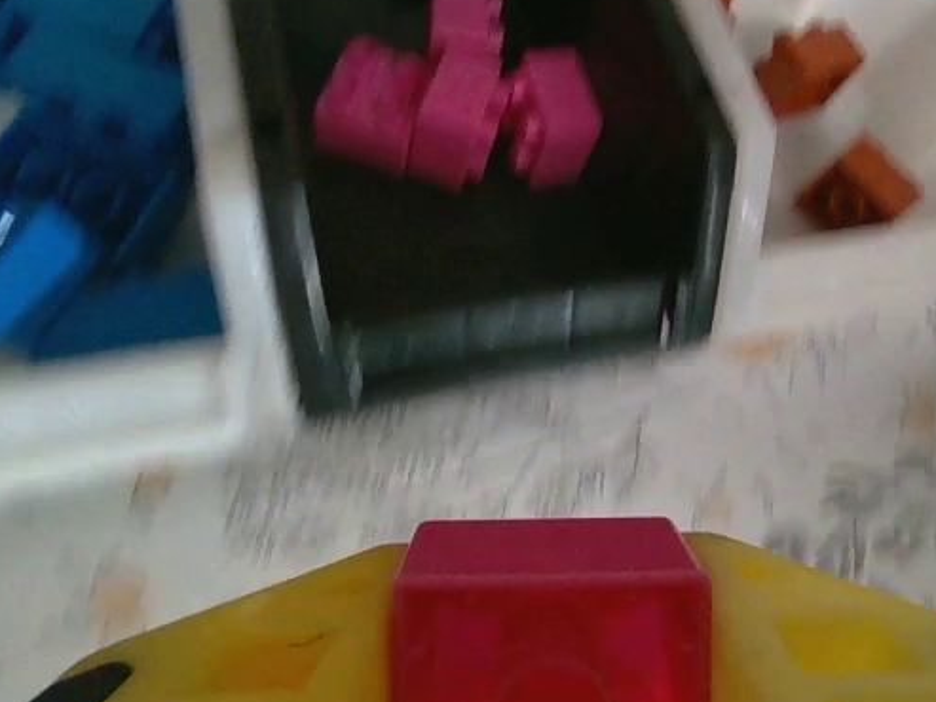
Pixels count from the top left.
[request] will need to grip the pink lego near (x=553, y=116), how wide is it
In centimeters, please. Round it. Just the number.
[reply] 3
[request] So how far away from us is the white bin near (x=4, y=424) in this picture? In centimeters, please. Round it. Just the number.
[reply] 17
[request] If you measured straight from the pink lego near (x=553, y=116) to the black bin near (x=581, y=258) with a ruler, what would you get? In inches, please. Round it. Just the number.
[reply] 2
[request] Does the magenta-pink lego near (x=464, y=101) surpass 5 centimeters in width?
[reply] no
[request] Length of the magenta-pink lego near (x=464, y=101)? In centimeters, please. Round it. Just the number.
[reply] 4
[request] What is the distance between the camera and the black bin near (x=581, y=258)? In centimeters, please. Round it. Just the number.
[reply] 26
